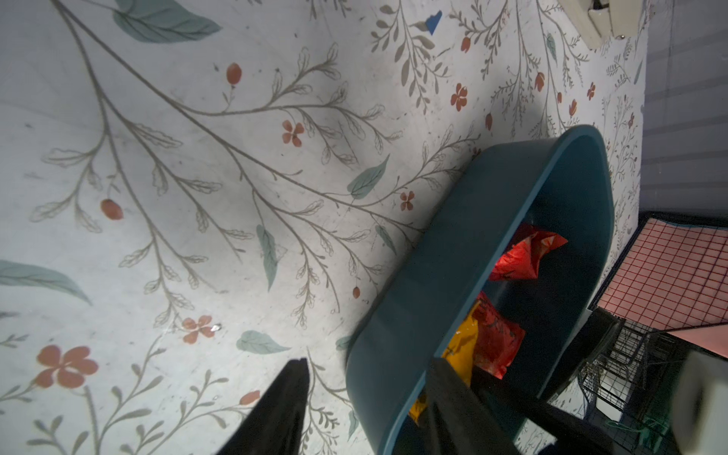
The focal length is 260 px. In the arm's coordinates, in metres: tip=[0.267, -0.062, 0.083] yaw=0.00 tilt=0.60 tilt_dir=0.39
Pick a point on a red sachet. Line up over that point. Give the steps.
Red sachet: at (516, 266)
Going straight down, the gripper lands at: (300, 291)
Gap right in the picture ~ 0.165 m
Gap up in the picture ~ -0.008 m (measured in the arm's xy plane; from this camera angle, the point appears above the landing spot)
Picture right, in the arm's axes = (cos(yaw), sin(yaw)) = (cos(0.00), sin(0.00)) = (1.000, 0.000)
Picture up, in the arm's axes = (-sin(yaw), cos(yaw)) = (0.000, 1.000)
Move = gap right * picture right + gap up * picture up = 0.165 * (1.000, 0.000) + (-0.008) * (0.000, 1.000) = (0.165, -0.008) m
Target = tip + move = (0.267, -0.062) + (0.165, -0.008) = (0.432, -0.070) m
Length of the move = sqrt(0.165**2 + (-0.008)**2) = 0.165 m
Lined up to begin with (within 0.02 m)? 0.165 >= 0.02, so no
